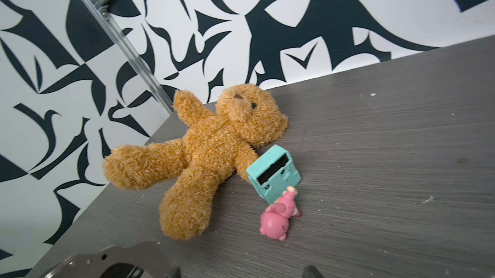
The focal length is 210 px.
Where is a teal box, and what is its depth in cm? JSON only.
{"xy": [272, 172], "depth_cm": 28.4}
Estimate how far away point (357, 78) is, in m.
0.425
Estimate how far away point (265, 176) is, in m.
0.282
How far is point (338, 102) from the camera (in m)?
0.400
